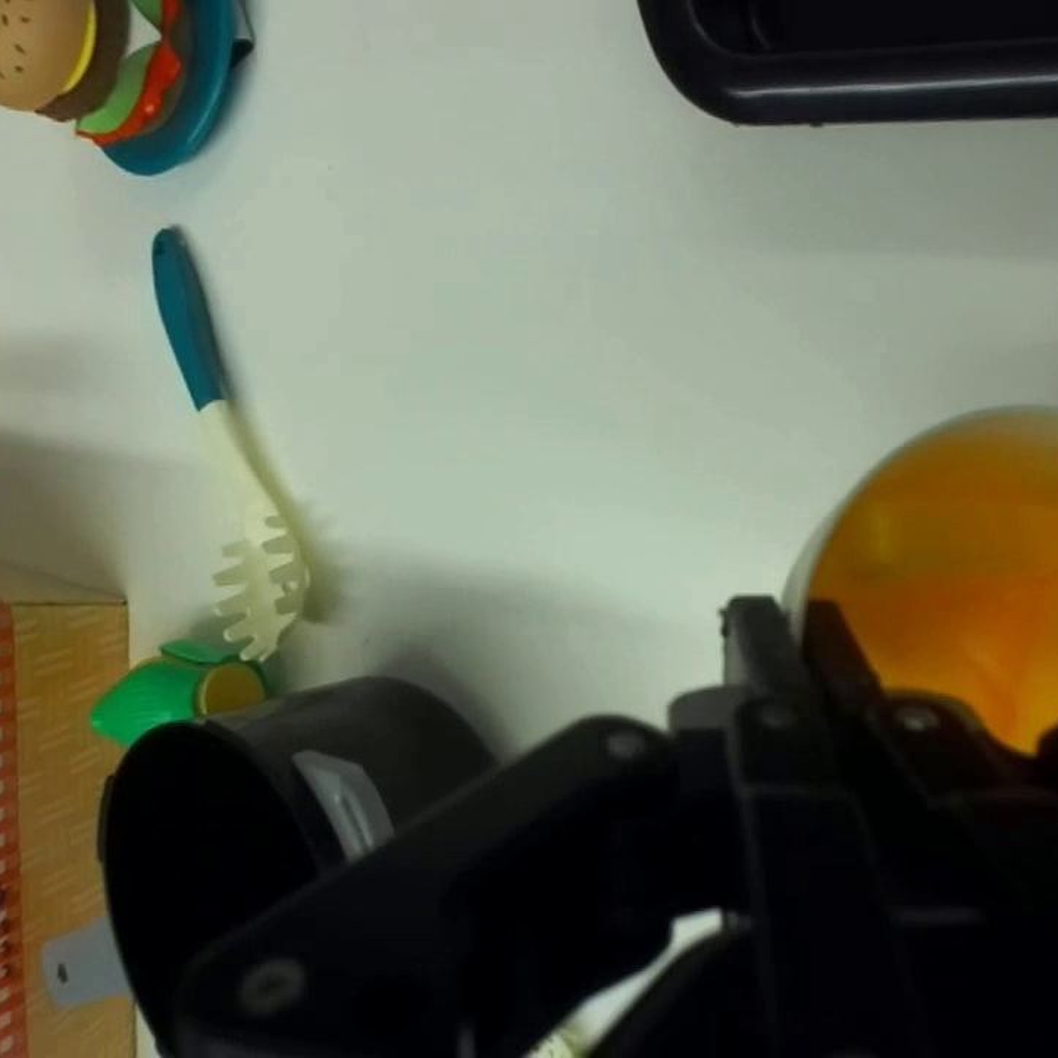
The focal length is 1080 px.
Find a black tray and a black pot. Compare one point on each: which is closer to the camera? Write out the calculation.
Black tray: at (773, 60), depth ≈ 23.6 cm
Black pot: at (212, 854), depth ≈ 35.0 cm
Depths: 23.6 < 35.0
Answer: black tray
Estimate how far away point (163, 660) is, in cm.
40.1
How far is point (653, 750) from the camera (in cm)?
12.0
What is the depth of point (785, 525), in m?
0.28
